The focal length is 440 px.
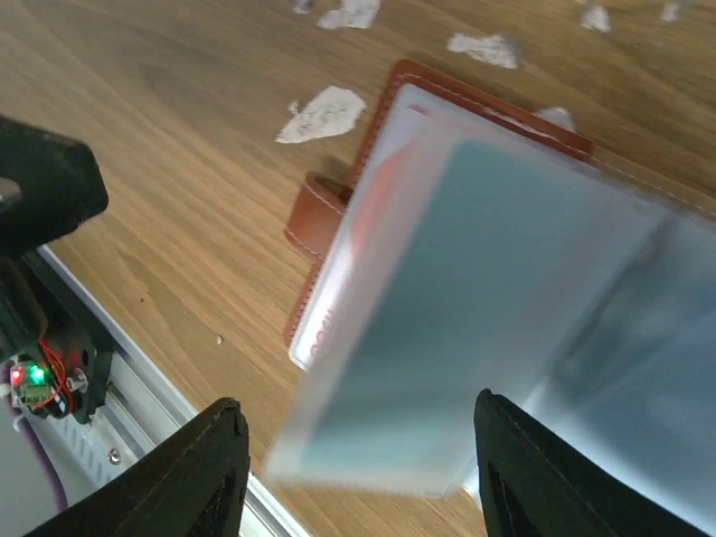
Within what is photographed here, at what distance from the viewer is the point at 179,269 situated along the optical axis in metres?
0.202

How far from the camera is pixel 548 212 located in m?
0.095

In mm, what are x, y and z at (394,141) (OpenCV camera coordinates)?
(9, -34, 114)

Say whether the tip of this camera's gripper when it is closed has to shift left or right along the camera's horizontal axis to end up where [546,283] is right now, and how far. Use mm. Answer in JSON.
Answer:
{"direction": "right", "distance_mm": 43}

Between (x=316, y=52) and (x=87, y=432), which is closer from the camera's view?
(x=316, y=52)

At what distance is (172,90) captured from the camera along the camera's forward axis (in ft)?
0.605

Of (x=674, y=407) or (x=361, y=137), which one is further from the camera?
(x=361, y=137)

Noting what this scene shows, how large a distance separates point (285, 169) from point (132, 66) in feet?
0.341

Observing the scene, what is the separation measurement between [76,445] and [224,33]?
0.939 feet

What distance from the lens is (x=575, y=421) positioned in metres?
0.108

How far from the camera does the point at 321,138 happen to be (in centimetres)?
14.6

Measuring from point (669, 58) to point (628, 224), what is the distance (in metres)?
0.036

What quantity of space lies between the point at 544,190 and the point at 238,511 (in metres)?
0.094

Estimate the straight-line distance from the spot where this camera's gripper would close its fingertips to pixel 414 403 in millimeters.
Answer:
21

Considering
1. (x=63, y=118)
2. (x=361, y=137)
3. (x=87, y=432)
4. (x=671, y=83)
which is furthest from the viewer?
(x=87, y=432)

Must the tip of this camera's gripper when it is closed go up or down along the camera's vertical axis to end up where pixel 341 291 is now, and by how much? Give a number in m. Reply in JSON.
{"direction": "up", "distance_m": 0.027}

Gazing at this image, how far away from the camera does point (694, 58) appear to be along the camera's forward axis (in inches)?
3.56

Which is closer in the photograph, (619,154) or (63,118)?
(619,154)

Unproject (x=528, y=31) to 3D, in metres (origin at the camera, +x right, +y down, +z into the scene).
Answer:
(0.042, -0.059, 0.107)

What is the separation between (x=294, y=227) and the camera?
141 millimetres

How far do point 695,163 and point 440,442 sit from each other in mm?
90

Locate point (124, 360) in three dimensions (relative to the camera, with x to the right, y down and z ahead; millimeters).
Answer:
(-134, 51, 247)

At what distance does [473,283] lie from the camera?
3.95 inches

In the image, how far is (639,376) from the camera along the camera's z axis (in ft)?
0.326

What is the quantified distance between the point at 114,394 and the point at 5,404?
0.589ft

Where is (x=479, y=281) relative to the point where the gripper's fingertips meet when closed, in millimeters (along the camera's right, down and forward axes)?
(27, -30, 4)

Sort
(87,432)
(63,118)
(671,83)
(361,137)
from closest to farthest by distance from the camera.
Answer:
1. (671,83)
2. (361,137)
3. (63,118)
4. (87,432)
